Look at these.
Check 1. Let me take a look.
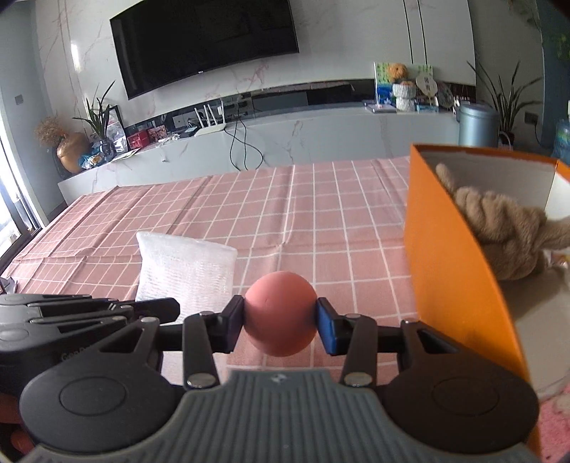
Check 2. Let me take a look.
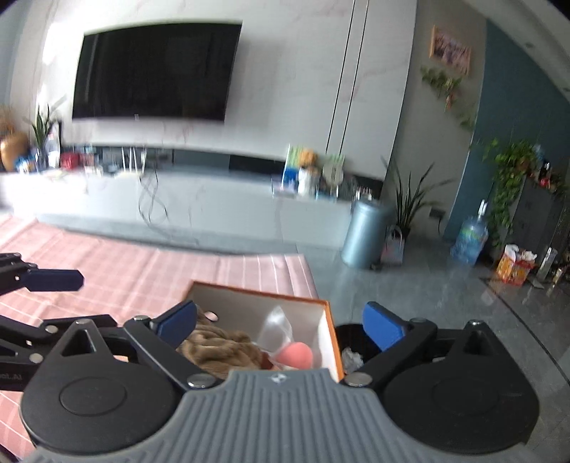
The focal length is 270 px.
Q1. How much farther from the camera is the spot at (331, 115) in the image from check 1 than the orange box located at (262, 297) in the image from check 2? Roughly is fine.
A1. 92 cm

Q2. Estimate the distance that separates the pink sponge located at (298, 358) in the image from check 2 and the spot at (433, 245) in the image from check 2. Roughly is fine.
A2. 223 cm

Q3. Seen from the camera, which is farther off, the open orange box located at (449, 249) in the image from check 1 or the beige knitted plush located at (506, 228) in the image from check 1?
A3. the open orange box

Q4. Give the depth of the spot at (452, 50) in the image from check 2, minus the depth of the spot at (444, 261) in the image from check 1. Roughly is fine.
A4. 122 cm

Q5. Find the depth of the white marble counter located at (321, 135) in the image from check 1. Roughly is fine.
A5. 137 cm

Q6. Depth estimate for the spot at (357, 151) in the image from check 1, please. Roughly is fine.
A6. 140 cm

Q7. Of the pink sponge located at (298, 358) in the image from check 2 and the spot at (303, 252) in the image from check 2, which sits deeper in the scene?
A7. the spot at (303, 252) in the image from check 2

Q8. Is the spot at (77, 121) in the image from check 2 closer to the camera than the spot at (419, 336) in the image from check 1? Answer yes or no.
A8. no

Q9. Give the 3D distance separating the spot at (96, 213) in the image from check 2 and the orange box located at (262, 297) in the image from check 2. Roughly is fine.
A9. 171 cm

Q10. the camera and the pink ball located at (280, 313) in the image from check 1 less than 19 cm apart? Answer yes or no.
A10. yes

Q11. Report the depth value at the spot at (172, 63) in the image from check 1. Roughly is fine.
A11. 130 cm

